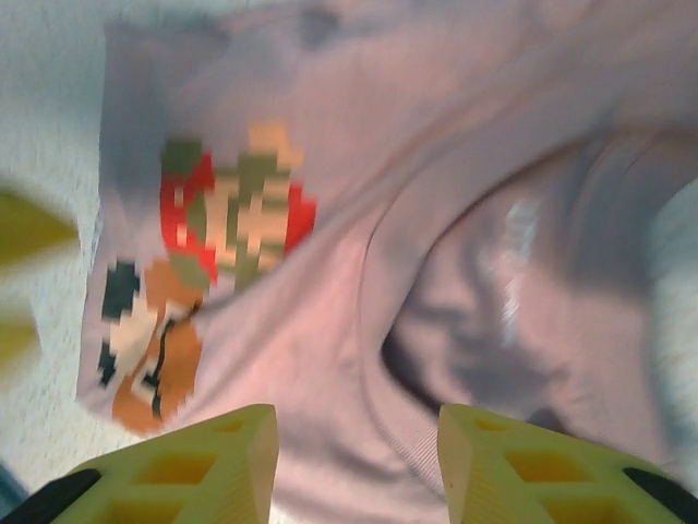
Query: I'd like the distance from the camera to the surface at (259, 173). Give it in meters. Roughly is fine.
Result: 0.21 meters.
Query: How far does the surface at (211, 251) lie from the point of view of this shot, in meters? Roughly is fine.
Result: 0.22 meters.
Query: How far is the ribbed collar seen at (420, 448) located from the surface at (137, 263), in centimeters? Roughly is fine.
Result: 19 centimeters.
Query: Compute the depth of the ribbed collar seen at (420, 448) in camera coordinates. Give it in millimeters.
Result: 182 millimeters.
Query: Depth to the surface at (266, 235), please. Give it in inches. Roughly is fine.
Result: 8 inches.
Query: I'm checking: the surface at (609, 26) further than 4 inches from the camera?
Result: Yes.
